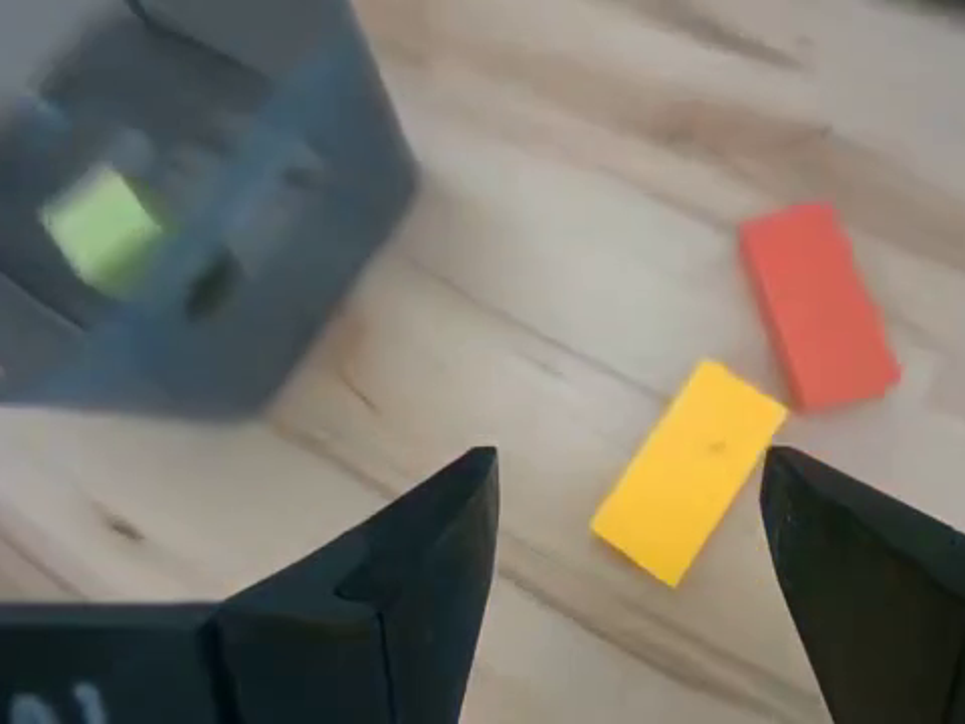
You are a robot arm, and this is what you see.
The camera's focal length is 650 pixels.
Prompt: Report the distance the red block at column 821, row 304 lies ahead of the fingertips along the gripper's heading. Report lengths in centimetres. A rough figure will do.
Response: 9 centimetres

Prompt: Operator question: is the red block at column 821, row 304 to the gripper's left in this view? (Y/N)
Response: N

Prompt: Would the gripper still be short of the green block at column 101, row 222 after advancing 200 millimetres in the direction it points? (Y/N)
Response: N

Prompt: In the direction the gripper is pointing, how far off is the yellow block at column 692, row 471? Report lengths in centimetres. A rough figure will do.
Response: 7 centimetres

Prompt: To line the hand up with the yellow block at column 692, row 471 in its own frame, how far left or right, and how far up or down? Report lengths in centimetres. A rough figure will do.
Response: right by 2 centimetres / down by 4 centimetres

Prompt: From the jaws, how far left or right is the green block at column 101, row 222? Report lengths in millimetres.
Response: left by 165 millimetres

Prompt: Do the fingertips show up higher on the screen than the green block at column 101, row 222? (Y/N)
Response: N

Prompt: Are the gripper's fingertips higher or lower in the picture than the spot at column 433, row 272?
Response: lower

